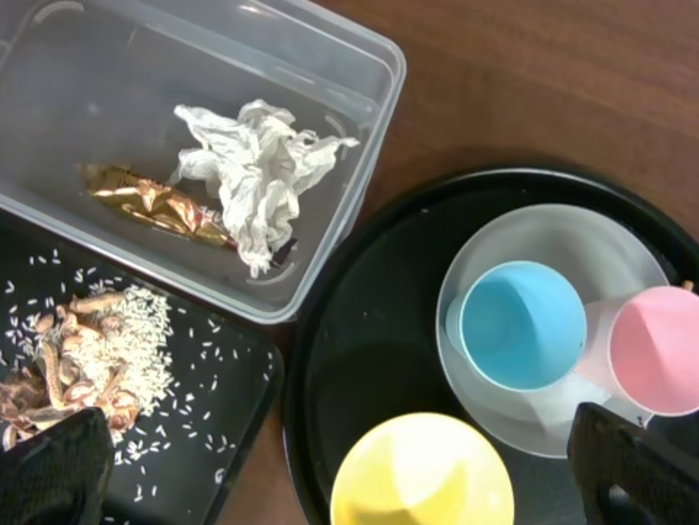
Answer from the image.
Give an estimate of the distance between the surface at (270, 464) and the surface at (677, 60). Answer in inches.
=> About 18.9in.
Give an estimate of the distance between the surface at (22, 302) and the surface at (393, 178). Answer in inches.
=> About 11.8in.
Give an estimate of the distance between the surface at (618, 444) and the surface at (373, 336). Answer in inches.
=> About 11.3in.
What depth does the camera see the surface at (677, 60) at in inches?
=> About 16.3in.
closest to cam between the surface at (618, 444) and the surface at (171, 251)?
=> The surface at (618, 444).
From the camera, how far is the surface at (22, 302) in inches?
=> About 13.8in.
